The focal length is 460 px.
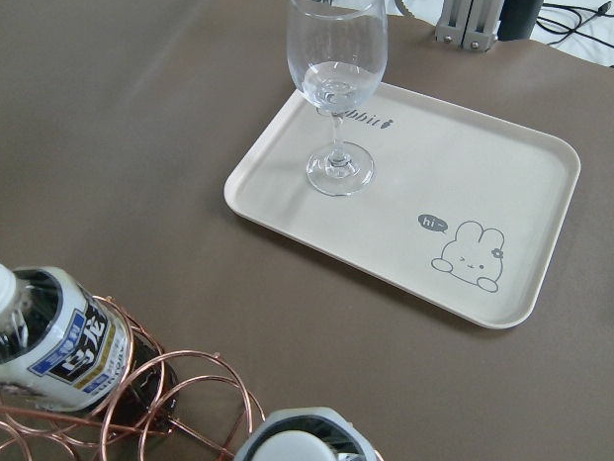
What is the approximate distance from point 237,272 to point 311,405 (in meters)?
0.137

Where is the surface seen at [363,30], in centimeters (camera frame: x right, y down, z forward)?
(3.8, -13.4, 30.6)

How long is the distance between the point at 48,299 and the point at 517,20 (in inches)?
26.75

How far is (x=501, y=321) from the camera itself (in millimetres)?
379

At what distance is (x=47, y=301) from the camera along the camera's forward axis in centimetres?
23.1

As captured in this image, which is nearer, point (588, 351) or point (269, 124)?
point (588, 351)

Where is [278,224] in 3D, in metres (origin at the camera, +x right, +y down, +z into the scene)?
(-0.028, -0.006, 0.448)

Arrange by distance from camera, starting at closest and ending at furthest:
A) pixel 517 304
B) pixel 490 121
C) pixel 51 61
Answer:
1. pixel 517 304
2. pixel 490 121
3. pixel 51 61

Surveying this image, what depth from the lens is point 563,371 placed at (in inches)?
14.14

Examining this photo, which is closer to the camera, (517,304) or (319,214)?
(517,304)

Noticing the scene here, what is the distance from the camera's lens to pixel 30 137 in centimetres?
54.0

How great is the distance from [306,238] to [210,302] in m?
0.106

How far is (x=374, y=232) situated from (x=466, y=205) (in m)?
0.093

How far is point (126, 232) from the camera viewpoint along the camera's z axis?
46.0 centimetres

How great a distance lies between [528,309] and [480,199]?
4.61 inches

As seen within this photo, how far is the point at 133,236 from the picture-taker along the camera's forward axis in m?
0.457

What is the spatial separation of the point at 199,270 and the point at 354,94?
0.215m

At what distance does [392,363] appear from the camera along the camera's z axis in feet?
1.225

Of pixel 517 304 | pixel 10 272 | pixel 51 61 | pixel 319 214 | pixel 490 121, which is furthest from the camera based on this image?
pixel 51 61

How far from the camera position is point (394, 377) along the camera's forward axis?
1.207 feet

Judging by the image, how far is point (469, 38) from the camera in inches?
21.00

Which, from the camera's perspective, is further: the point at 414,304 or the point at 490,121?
the point at 490,121

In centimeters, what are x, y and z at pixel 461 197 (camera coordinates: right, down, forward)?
(15.0, -3.2, 44.5)
